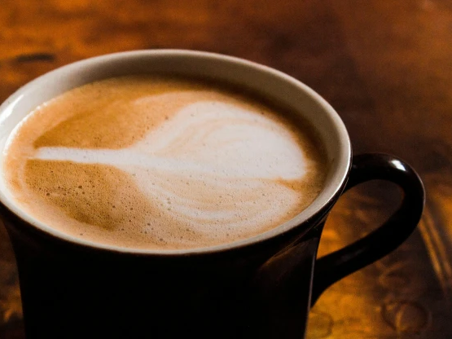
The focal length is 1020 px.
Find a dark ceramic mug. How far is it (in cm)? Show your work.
Position in the image: (180, 291)
Edge pixels: (27, 323), (421, 183)
Apparent size = sqrt((421 - 27)**2 + (323 - 183)**2) = 418 px
Real size ~ 9.7 cm
Distance = focal length * real size / apparent size = 1020 * 9.7 / 418 = 23.7 cm
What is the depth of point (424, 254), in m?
0.303
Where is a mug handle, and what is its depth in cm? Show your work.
Position in the image: (383, 232)
Edge pixels: (313, 304), (407, 164)
Apparent size = sqrt((407 - 313)**2 + (304 - 164)**2) = 169 px
Real size ~ 4.3 cm
Distance = focal length * real size / apparent size = 1020 * 4.3 / 169 = 26.0 cm
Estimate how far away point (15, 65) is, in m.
0.386
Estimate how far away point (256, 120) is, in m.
0.281
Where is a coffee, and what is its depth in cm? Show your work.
Position in the image: (162, 163)
Edge pixels: (6, 160), (326, 165)
Apparent size = sqrt((326 - 6)**2 + (165 - 160)**2) = 320 px
Real size ~ 8.2 cm
Distance = focal length * real size / apparent size = 1020 * 8.2 / 320 = 26.1 cm
